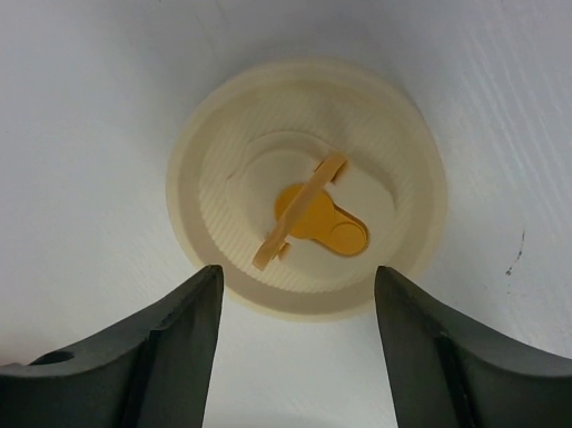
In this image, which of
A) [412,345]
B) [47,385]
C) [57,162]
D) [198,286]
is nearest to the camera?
[47,385]

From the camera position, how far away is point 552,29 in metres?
0.152

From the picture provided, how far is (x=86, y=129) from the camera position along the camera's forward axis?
0.195 meters

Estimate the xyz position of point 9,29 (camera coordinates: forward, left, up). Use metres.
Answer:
(0.181, 0.112, 0.075)

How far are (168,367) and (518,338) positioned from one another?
0.613 ft

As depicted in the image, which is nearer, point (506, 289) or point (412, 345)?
point (412, 345)

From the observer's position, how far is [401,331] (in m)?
0.112

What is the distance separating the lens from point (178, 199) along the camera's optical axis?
19.1 cm

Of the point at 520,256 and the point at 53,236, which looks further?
the point at 53,236

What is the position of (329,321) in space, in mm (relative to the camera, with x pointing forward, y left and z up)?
(213, -22, -53)

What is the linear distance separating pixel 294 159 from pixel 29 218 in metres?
0.140

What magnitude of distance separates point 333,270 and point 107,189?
0.367 feet

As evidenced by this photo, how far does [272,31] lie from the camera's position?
16.7cm

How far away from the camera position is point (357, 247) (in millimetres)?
190

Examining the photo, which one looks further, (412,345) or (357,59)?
(357,59)

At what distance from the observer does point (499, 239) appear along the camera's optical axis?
0.189m

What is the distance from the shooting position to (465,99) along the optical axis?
0.547 feet

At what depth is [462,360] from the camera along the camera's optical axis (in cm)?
7.1

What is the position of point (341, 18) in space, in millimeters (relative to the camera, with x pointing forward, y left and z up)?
(161, -20, 73)

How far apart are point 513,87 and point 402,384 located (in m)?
0.120

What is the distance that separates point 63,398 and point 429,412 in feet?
0.227

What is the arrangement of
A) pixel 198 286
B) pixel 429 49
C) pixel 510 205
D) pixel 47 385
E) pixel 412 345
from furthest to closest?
pixel 510 205 > pixel 429 49 > pixel 198 286 > pixel 412 345 > pixel 47 385

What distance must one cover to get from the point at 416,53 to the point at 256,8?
6.2 centimetres
